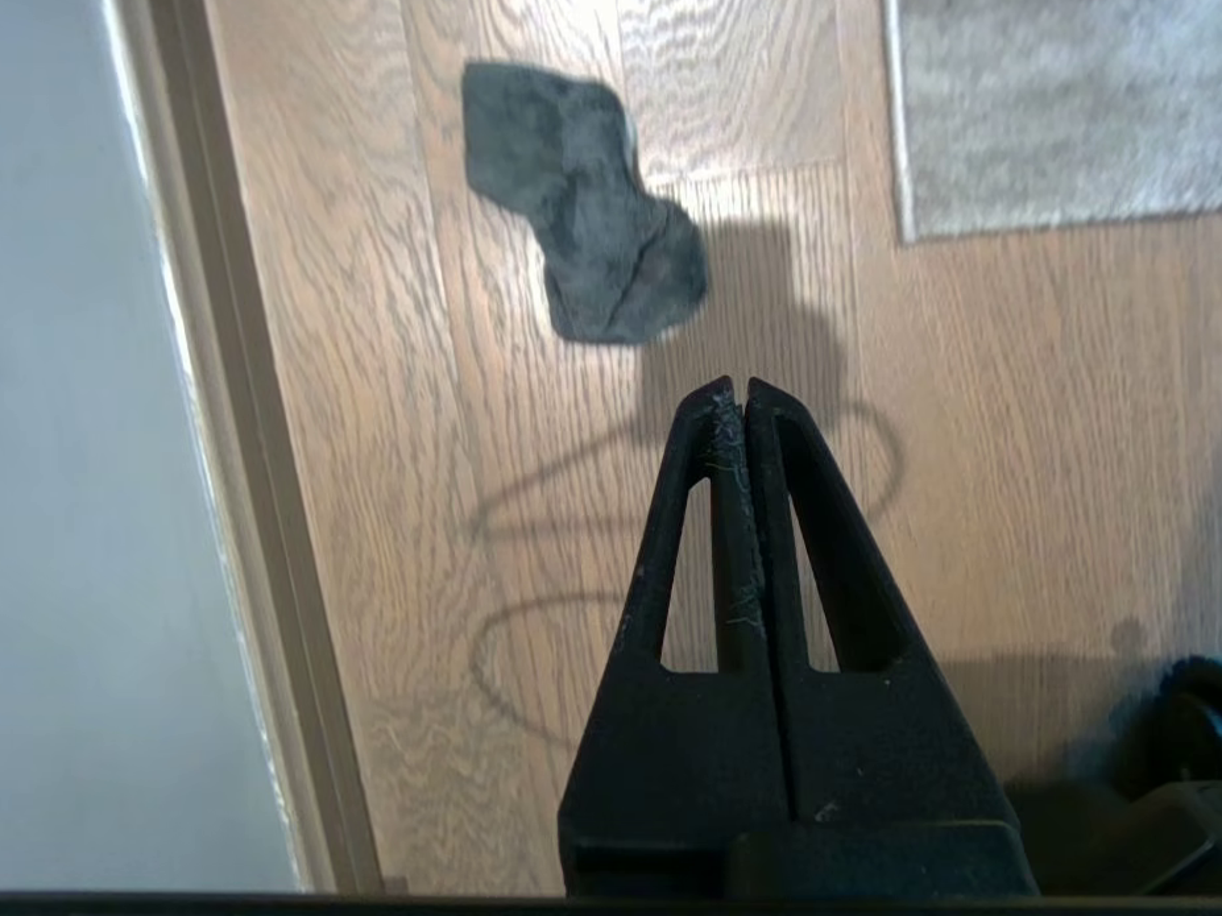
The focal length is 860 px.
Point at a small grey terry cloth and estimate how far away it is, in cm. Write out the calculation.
Position in the image: (551, 146)
Edges: (498, 64), (659, 333)
Size in pixels = √((659 − 498)² + (333 − 64)²) = 313 px
True size ≈ 17.5 cm
Depth = focal length × true size / size in pixels = 860 × 17.5 / 313 = 48.1 cm
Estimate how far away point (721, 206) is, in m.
0.526
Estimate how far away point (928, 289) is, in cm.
53.5
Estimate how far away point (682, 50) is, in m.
0.505
